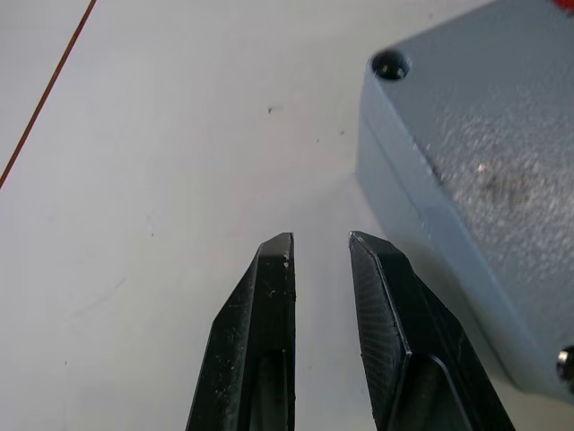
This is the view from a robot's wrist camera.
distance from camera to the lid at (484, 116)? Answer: Around 71 millimeters.
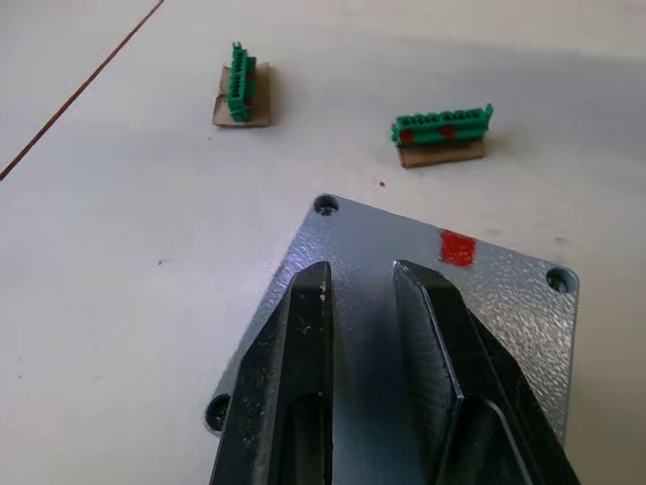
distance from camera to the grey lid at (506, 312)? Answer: Around 102 millimeters.
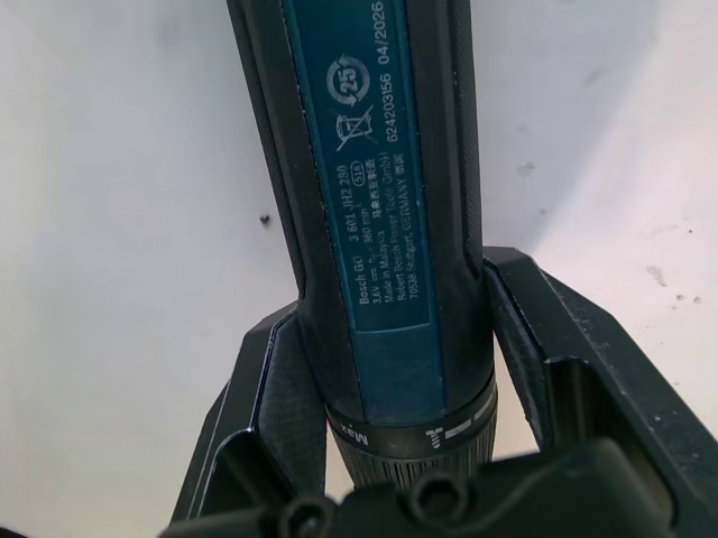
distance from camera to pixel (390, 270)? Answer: Around 69 millimeters.
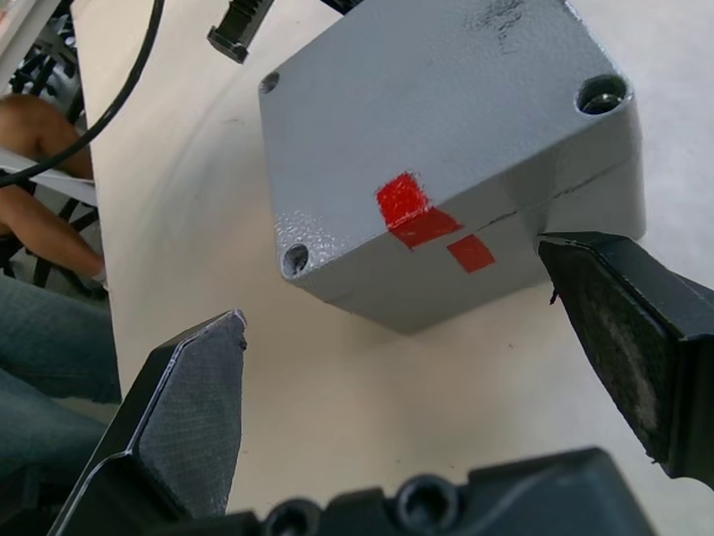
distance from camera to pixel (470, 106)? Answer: Around 98 millimeters.
